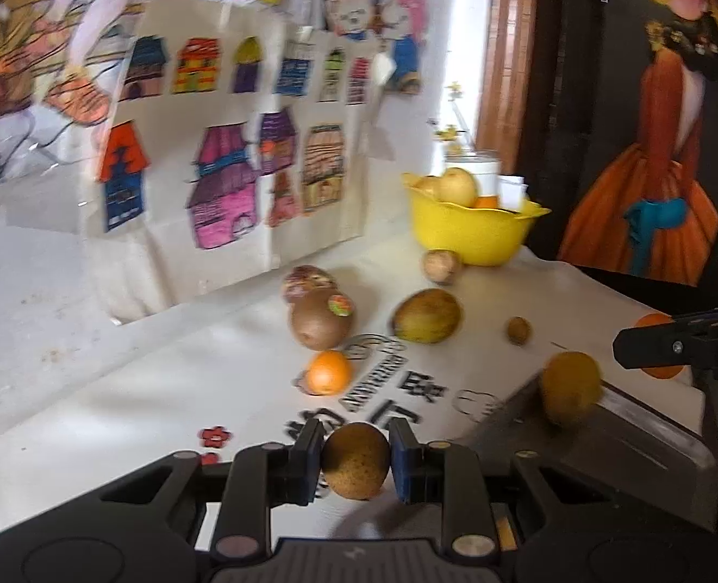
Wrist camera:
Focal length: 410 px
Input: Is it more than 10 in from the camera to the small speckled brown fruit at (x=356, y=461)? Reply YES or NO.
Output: NO
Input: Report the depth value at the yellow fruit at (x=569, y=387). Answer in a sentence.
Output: I'd say 10.9 in.
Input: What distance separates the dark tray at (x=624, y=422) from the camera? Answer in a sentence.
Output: I'd estimate 11.6 in.
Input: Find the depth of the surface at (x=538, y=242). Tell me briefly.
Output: Close to 34.4 in.
